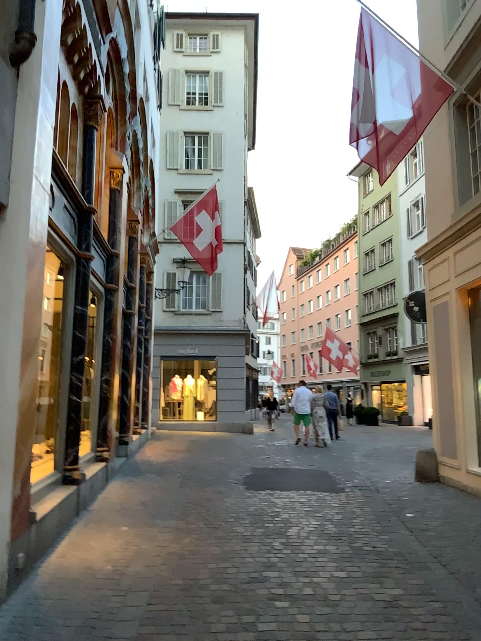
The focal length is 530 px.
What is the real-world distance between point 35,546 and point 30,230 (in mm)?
2603

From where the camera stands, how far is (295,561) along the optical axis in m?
4.18

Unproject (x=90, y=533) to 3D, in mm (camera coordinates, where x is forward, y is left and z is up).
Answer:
(4840, 1355, -1995)

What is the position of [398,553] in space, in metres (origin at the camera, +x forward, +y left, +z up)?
(4.40, -1.31, -1.98)

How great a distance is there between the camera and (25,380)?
3645 millimetres

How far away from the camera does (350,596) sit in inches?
140

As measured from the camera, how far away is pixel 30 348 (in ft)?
12.0

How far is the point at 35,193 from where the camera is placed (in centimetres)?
362

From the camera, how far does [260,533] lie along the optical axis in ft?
16.0

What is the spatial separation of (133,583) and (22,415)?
4.66 feet

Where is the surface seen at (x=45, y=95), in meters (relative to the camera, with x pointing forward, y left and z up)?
(4.00, 1.46, 1.64)

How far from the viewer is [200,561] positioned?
13.8 ft

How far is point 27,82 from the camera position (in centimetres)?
349

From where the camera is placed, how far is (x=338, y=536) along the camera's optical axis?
4809 mm
